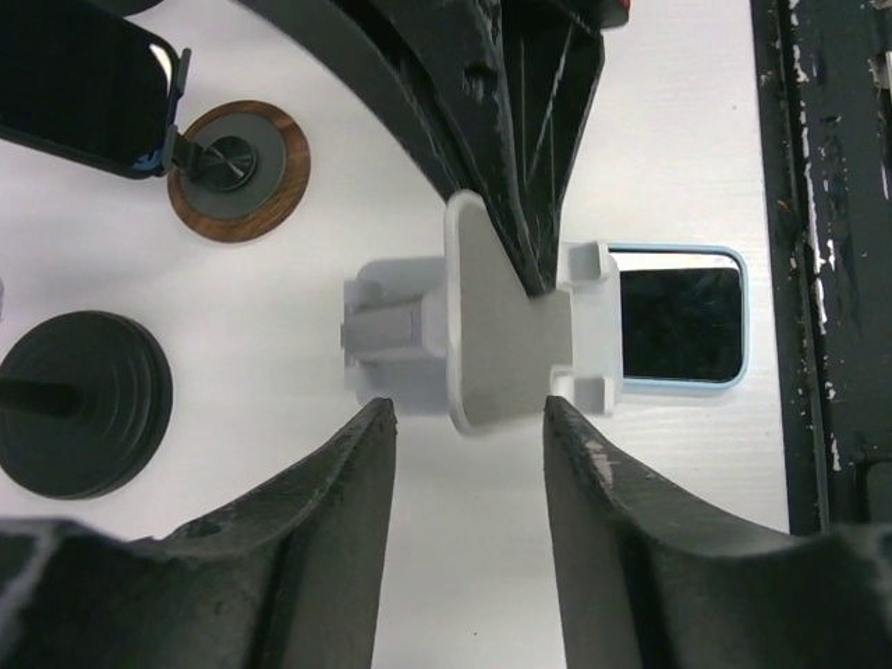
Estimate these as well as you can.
the dark phone seen at column 46, row 73 L/R of the fingertips = left
the phone stand seen at column 78, row 389 sideways distance from gripper (mm) = 227 left
the phone stand seen at column 78, row 389 forward offset from the fingertips along the gripper's pointing direction (mm) = 117
